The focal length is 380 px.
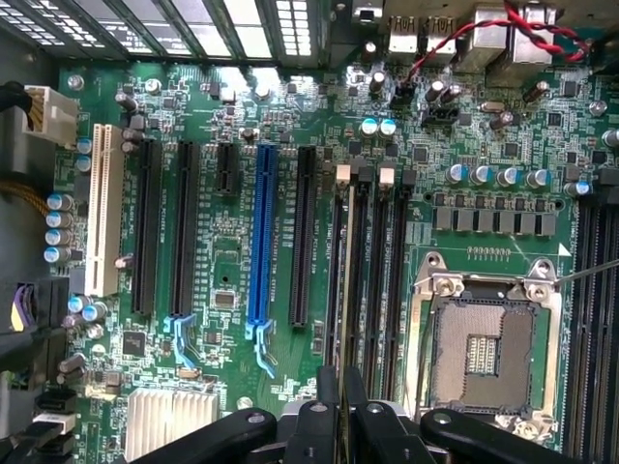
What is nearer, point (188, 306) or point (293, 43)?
point (293, 43)

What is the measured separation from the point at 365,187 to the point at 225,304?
0.094m

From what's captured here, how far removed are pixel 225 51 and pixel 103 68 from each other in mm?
70

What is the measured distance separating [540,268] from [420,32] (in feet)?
0.440

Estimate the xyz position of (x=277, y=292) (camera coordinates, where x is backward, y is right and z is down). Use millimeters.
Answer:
(-200, -17, 29)

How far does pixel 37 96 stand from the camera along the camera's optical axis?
177 millimetres

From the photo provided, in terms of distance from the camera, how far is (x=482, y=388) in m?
0.194

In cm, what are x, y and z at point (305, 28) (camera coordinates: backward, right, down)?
(-16.0, -0.2, -8.8)

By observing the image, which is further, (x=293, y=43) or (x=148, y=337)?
(x=148, y=337)

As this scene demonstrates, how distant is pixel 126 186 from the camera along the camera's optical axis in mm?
201

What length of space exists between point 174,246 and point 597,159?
0.221 m

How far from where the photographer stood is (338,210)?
19.4 centimetres

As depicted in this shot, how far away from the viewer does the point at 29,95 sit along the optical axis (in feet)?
0.527

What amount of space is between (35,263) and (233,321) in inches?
4.26

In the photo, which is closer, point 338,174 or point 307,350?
point 338,174

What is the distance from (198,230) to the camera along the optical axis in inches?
7.91

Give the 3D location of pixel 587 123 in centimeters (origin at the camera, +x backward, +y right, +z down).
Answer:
(-19.3, 14.3, -5.8)

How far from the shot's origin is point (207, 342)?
201mm

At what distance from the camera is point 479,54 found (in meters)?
0.173

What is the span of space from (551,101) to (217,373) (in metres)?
0.225

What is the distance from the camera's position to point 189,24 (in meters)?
0.164
